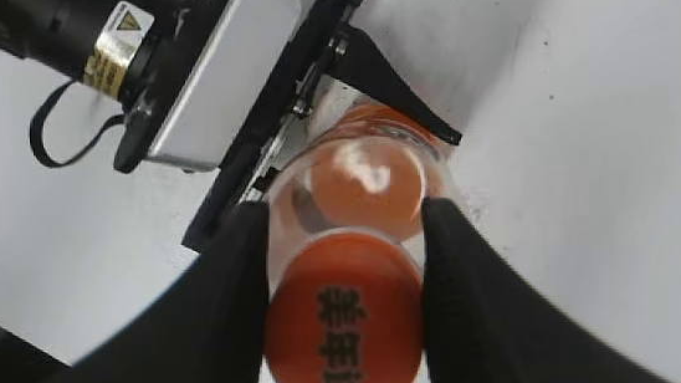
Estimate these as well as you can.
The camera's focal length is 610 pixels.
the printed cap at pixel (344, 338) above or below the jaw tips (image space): Below.
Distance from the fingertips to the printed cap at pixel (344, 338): 0.020m.
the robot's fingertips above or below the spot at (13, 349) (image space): Above.
